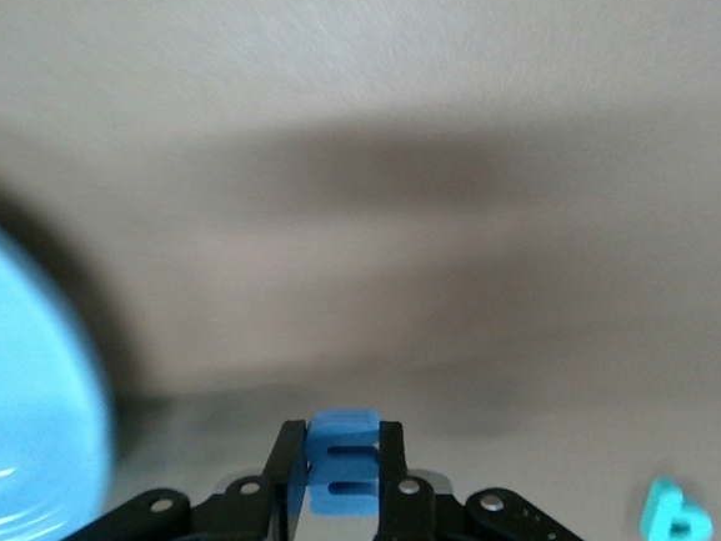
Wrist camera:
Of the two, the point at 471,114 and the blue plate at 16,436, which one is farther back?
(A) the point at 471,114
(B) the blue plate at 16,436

B

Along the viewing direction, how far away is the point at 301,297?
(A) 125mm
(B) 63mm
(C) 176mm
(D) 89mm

C

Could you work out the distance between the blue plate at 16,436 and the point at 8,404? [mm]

15mm

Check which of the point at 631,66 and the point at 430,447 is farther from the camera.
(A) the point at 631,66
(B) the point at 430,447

B

